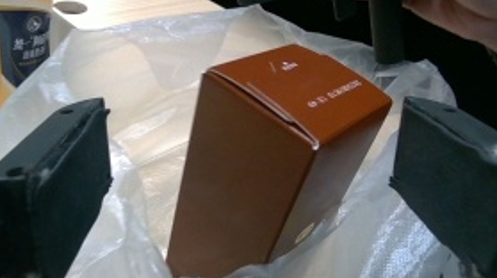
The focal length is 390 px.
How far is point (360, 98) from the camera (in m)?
0.139
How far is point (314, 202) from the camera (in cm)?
14.1
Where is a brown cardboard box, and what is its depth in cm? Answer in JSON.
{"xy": [289, 116], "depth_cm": 12.0}
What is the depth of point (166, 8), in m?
0.656
